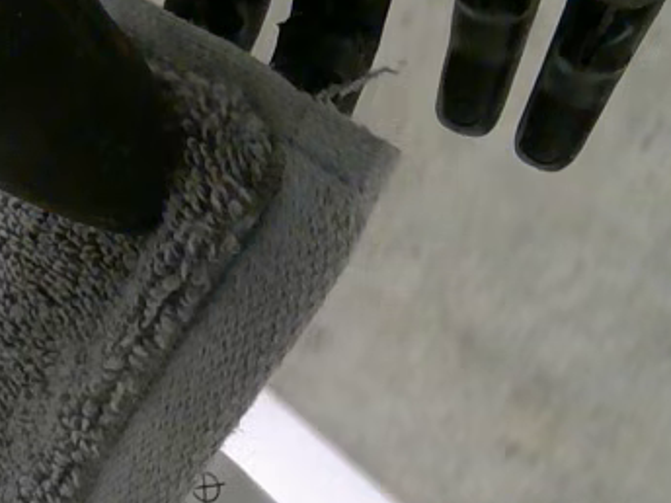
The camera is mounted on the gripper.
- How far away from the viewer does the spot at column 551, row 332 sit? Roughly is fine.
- 66 cm
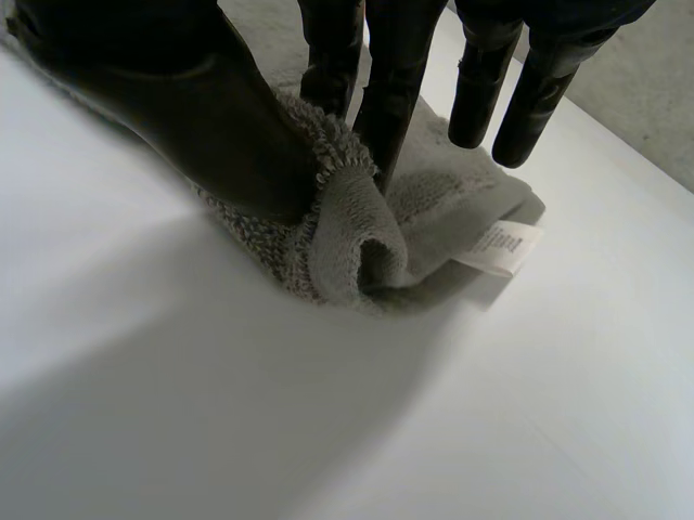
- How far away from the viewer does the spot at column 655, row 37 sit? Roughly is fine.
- 50 cm
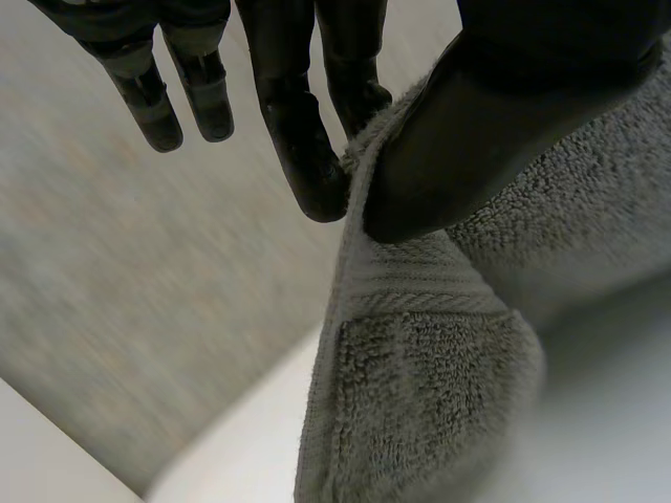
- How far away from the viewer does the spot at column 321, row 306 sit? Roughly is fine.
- 70 cm
